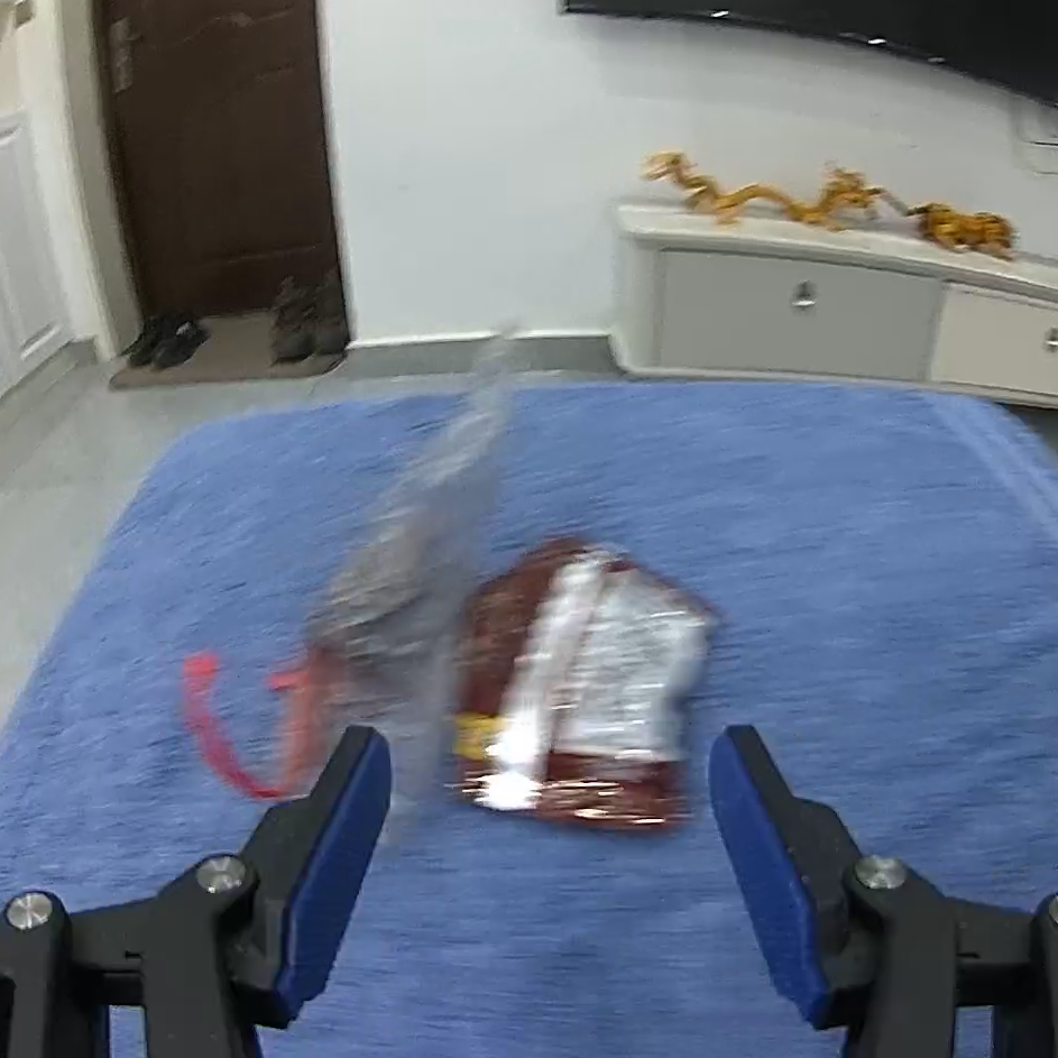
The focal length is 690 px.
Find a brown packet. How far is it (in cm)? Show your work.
Pixel: (582, 651)
Edges: (460, 663), (682, 695)
Apparent size = √((682 - 460)² + (695 - 663)²) = 224 px
True size ≈ 8.0 cm
Depth = focal length · true size / apparent size = 690 · 8.0 / 224 = 24.6 cm
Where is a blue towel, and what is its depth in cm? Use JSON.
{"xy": [551, 1050], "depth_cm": 15.2}
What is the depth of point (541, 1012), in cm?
16.1
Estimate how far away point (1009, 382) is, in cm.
124.8
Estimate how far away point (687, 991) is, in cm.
16.4
